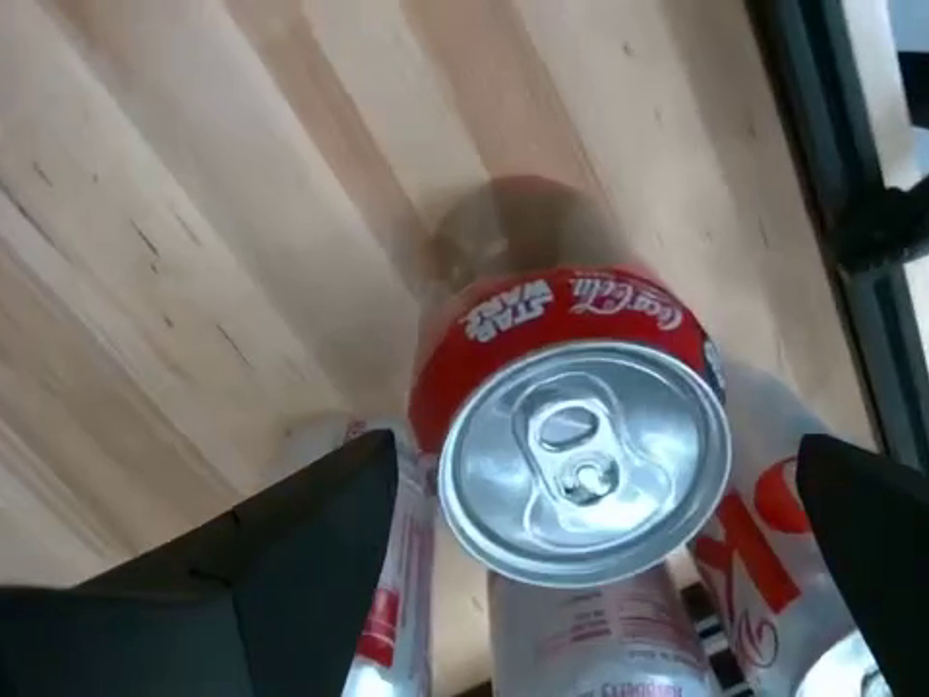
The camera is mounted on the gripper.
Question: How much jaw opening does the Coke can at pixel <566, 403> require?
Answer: 6 cm

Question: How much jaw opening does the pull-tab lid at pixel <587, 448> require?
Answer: 6 cm

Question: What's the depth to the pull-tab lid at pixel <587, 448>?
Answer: 13 cm

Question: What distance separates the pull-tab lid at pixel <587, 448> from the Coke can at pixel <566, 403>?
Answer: 1 cm

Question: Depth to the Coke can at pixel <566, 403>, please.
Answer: 12 cm

